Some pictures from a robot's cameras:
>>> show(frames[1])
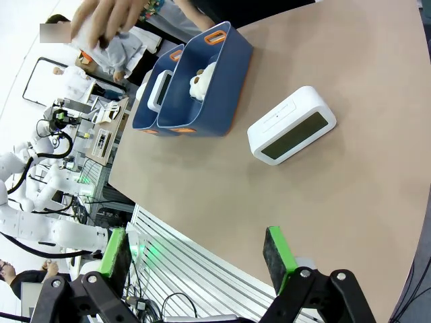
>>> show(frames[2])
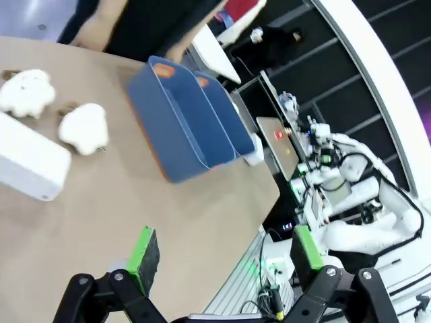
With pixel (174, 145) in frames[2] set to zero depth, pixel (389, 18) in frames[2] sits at 233.8 cm.
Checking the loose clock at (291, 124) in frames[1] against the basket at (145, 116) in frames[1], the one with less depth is the loose clock.
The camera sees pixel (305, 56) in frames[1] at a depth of 43.5 cm.
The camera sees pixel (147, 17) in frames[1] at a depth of 173.8 cm.
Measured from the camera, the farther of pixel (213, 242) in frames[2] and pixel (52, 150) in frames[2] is pixel (213, 242) in frames[2].
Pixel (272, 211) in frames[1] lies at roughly 40.3 cm from the camera.
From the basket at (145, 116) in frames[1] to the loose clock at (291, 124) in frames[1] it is 59.1 cm.
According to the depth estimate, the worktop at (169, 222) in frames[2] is 45.2 cm from the camera.
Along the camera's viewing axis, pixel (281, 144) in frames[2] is 229.9 cm out.
